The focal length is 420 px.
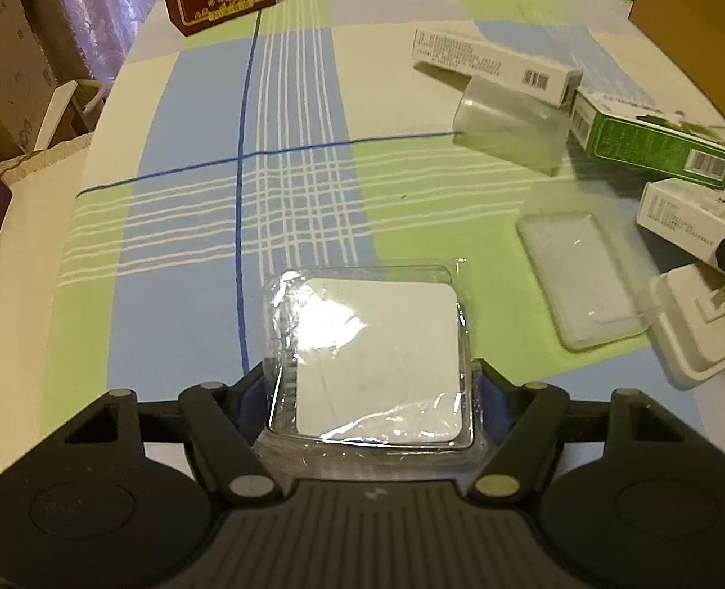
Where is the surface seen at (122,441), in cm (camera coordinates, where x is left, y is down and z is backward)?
(4.8, 3.0, -7.0)

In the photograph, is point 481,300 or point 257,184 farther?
point 257,184

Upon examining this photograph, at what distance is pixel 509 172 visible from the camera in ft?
0.80

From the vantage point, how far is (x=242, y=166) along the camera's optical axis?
24.7 centimetres

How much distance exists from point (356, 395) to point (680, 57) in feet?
1.71

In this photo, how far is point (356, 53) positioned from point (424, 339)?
11.00 inches

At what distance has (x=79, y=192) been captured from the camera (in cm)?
24.1

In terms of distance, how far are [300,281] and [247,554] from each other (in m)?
0.10

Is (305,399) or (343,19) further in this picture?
(343,19)

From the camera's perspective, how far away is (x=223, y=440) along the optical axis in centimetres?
7.6

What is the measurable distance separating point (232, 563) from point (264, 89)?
1.025 feet

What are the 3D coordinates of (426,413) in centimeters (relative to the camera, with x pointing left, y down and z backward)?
(-1.9, 3.7, -12.4)

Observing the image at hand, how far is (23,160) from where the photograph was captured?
656 mm

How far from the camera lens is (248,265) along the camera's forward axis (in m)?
0.21

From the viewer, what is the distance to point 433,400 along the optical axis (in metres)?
0.13

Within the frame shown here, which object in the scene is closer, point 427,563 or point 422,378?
point 427,563

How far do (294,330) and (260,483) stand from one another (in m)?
0.07

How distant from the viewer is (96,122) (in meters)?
1.10

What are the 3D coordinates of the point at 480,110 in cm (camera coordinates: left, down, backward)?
(-7.4, -11.5, -23.9)

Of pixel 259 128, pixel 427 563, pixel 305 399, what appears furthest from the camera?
pixel 259 128

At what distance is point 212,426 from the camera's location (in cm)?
8.1

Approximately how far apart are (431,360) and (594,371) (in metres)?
0.10

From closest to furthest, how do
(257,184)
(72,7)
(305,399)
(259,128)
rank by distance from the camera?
1. (305,399)
2. (257,184)
3. (259,128)
4. (72,7)
